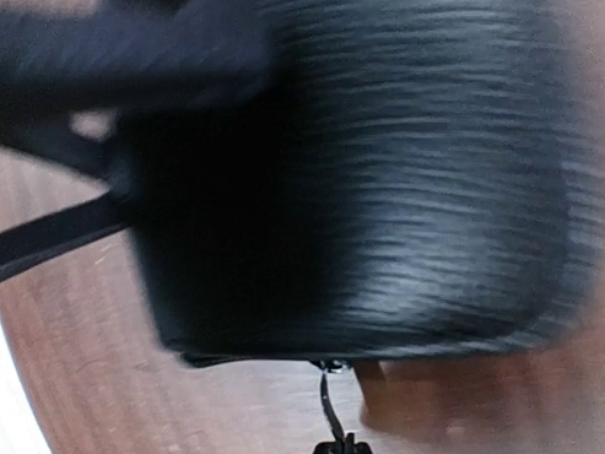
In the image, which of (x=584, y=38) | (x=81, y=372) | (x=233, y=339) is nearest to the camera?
(x=584, y=38)

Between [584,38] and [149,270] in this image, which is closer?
[584,38]

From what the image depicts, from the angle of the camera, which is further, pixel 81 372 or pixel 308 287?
pixel 81 372

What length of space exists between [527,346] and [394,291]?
0.110 feet

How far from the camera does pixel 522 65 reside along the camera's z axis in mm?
75

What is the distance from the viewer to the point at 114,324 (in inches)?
5.36

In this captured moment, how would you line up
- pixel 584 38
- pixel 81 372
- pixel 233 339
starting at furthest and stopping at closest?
1. pixel 81 372
2. pixel 233 339
3. pixel 584 38

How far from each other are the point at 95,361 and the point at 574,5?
0.190m

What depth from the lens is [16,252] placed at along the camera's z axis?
8.4 centimetres

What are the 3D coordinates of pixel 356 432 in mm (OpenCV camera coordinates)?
(14, 55, 101)

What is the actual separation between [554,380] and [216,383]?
0.094m

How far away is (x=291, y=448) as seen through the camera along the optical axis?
11.1cm

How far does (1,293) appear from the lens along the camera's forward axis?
179 millimetres

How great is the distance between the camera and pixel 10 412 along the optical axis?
20.2cm

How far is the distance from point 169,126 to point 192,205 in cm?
2.1

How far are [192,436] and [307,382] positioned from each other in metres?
0.055

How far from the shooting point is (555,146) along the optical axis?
74 millimetres

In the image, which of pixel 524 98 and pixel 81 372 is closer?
pixel 524 98

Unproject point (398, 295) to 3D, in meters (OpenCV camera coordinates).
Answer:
(0.021, 0.015, 0.090)

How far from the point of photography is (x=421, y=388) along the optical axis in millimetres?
93

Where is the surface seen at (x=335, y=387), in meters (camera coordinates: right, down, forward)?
(0.008, 0.041, 0.102)

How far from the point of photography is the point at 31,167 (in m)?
0.150

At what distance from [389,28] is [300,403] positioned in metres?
0.097
